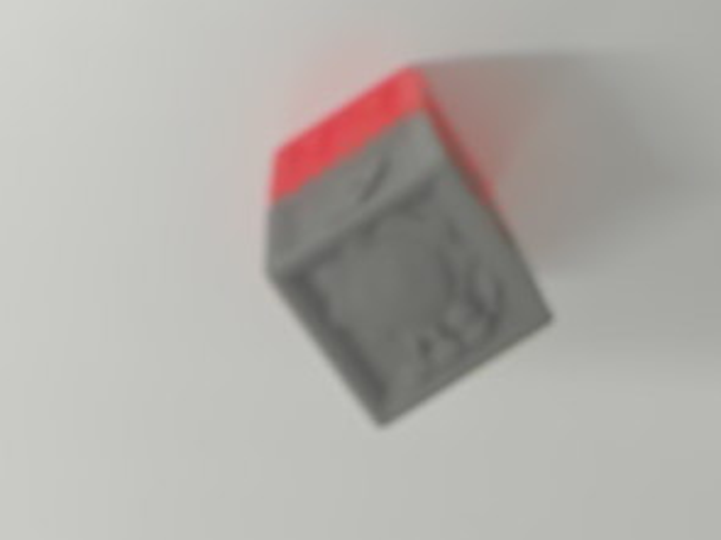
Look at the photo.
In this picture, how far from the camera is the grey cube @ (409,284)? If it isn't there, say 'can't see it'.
~12.3 inches

